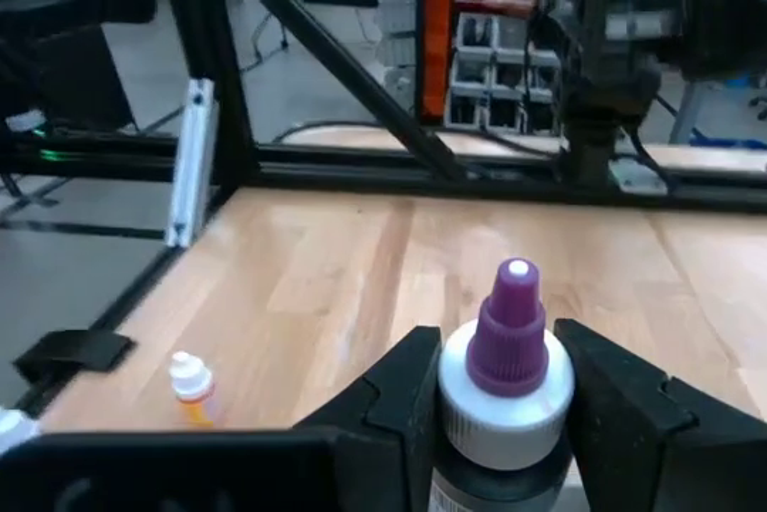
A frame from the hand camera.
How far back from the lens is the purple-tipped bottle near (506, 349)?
0.079 meters.

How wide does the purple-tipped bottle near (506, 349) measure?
0.012 meters.

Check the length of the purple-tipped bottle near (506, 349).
0.024 meters.

